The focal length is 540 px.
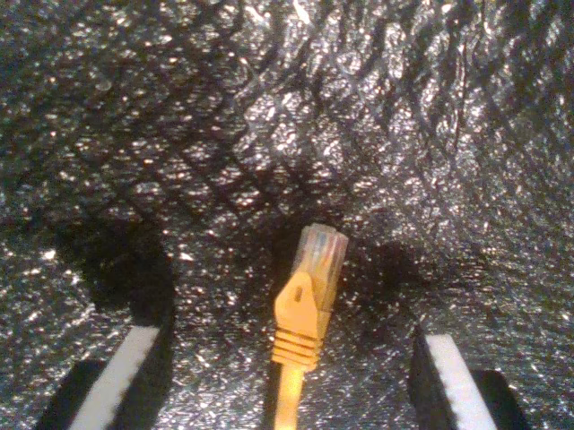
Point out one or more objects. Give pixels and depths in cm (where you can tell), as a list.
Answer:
- black bubble mat (270, 116): 13.7 cm
- cable (305, 305)

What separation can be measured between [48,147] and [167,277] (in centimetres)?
4.3

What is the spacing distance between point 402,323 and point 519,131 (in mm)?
64

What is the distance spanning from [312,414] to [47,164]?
3.95 inches

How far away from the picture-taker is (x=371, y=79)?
140 mm

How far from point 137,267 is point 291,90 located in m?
0.060

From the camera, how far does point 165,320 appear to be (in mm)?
145

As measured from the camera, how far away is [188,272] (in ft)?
0.470

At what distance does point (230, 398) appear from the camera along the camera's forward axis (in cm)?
15.5

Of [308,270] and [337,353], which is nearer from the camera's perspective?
[308,270]

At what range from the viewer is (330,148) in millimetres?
143

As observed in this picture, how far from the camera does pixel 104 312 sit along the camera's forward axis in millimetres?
142

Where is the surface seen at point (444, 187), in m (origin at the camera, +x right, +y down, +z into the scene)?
(0.042, -0.007, 0.152)

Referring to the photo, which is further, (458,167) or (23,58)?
(458,167)

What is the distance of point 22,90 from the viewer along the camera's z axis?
0.125m

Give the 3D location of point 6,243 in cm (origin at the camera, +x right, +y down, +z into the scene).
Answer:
(-6.9, 0.7, 13.3)

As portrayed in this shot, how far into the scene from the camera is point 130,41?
126 mm
